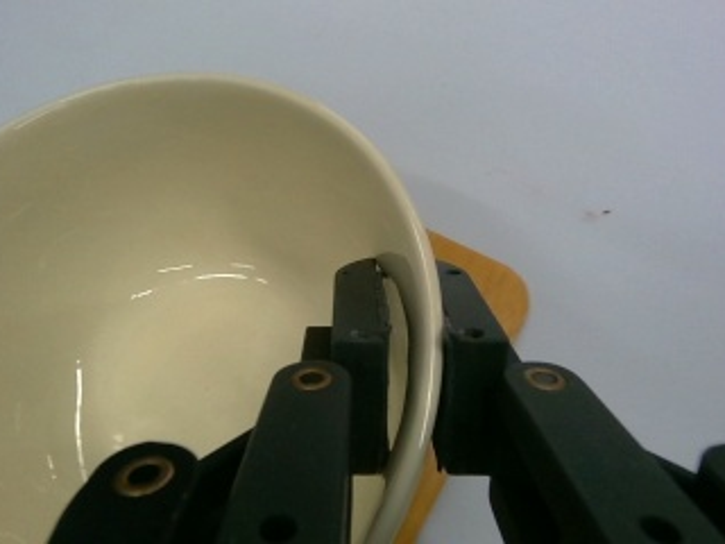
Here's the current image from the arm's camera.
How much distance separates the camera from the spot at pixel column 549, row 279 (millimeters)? 162 mm.
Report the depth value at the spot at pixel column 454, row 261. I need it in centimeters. 16.2 cm.
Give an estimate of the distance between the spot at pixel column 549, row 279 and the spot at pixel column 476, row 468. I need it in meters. 0.098 m.
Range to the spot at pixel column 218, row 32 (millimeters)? 229 mm.
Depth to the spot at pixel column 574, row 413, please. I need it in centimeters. 6.4 cm.
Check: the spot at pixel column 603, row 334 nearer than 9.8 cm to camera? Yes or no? No.
